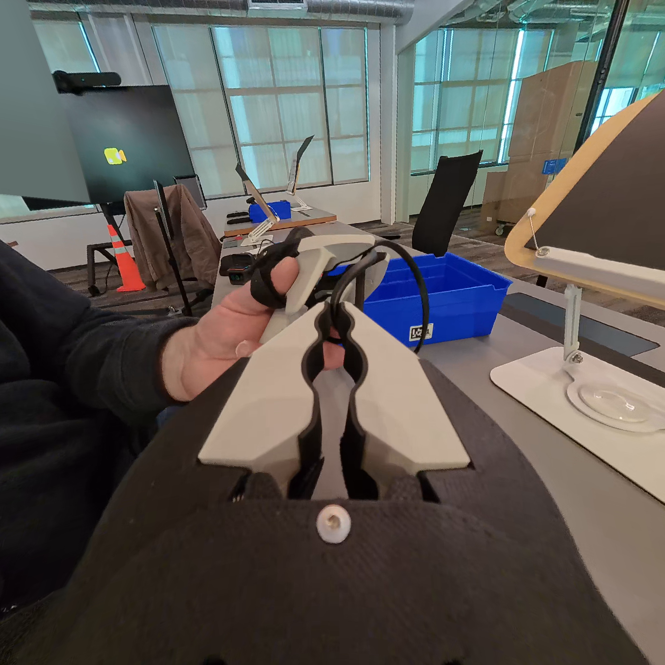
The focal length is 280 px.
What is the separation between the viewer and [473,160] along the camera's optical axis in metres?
1.094

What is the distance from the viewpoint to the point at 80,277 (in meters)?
3.843

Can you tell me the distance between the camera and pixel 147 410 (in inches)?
12.19

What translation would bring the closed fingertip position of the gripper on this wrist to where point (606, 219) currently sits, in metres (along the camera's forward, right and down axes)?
(0.138, 0.284, -0.103)

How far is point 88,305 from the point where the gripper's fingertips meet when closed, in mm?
376

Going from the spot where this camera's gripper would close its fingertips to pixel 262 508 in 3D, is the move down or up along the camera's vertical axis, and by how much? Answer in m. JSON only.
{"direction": "down", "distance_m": 0.047}

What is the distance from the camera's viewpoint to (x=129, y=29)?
3.289 meters

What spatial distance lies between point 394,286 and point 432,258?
102 millimetres

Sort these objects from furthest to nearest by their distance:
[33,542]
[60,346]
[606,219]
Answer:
[60,346], [606,219], [33,542]

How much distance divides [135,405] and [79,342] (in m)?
0.104

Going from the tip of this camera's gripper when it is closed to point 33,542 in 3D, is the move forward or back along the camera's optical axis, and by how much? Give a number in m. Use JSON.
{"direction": "forward", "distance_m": 0.044}

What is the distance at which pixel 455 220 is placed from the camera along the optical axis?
1165mm

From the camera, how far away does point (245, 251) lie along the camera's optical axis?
1.380 metres

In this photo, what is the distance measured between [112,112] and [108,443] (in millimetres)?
3832

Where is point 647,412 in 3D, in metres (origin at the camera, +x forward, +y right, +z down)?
(0.313, 0.353, 0.090)

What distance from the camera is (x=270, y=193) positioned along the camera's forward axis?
4784 mm

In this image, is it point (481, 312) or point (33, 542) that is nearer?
point (33, 542)

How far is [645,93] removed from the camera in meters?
3.667

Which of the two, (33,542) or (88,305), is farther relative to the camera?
(88,305)

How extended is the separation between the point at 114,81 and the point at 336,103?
318.4 cm

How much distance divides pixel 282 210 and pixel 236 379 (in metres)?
2.109

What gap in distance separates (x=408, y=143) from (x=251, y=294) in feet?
18.703

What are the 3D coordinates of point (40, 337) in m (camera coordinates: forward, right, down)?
(0.294, -0.308, 0.005)

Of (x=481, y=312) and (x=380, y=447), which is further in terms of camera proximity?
(x=481, y=312)

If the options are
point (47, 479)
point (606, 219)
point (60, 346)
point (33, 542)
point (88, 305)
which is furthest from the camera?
point (88, 305)

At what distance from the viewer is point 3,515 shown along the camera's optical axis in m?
0.187

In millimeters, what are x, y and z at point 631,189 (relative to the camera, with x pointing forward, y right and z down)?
(287, 307, -147)
